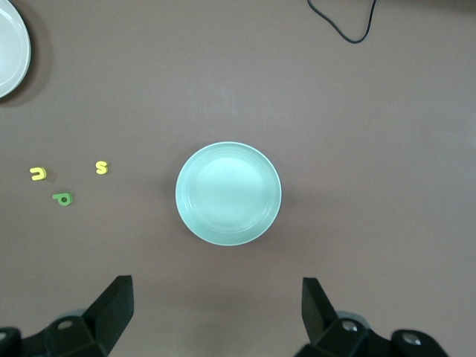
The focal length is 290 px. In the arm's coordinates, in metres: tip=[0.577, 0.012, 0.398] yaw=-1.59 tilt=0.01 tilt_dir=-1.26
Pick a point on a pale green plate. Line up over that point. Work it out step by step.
Pale green plate: at (229, 193)
Where the gripper would land: (230, 187)
Error right in the image ≈ -0.002 m
Error up in the image ≈ -0.010 m
Image right, in the arm's axes = (cos(yaw), sin(yaw)) = (cos(-1.59), sin(-1.59)) = (-0.019, -1.000)
Image up, in the arm's axes = (-sin(yaw), cos(yaw)) = (1.000, -0.019)
Move = error right × image right + error up × image up = -0.002 × (-0.019, -1.000) + (-0.010) × (1.000, -0.019) = (-0.010, 0.002) m
New position = tip + move = (0.577, 0.012) + (-0.010, 0.002) = (0.567, 0.014) m
Length of the move = √((-0.010)² + 0.002²) = 0.010 m
Lined up to begin with (within 0.02 m)? 0.010 < 0.02, so yes
